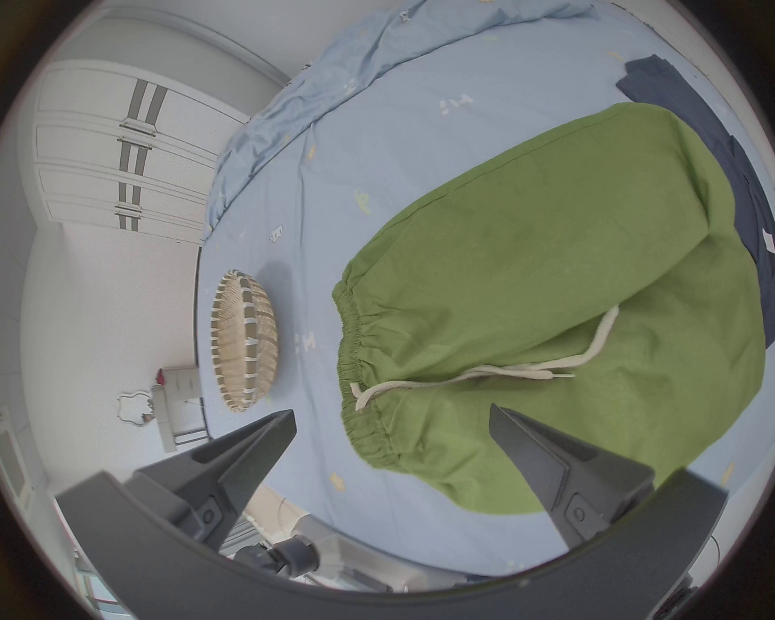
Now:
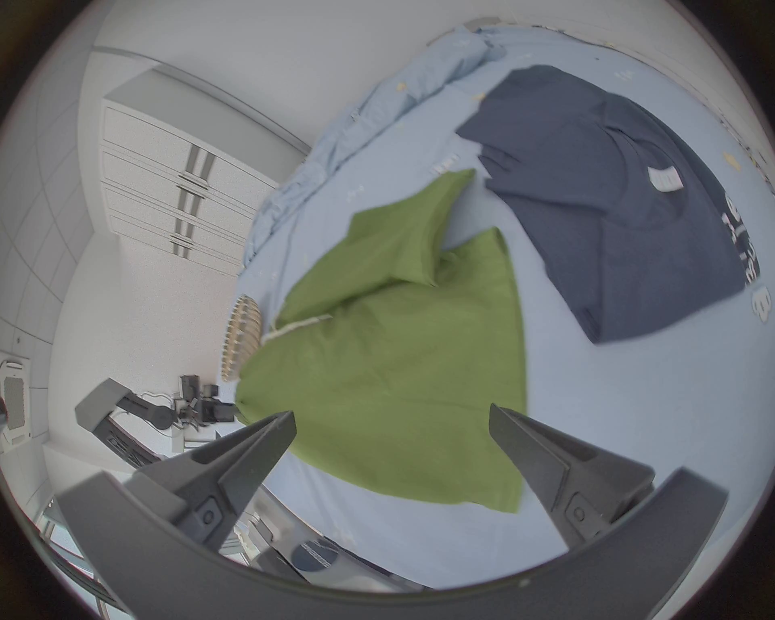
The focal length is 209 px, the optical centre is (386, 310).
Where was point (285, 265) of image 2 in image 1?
[301, 216]
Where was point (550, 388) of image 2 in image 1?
out of view
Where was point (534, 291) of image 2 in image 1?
out of view
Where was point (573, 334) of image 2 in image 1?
out of view
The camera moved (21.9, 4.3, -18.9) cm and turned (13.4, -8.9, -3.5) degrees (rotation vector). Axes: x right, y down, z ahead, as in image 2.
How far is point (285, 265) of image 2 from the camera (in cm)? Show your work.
Same point in image 1: (301, 216)
Lens distortion: too large to triangulate
Depth ≈ 59.4 cm
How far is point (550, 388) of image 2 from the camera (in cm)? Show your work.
Same point in image 1: out of view, so can't triangulate
Depth ≈ 13.4 cm
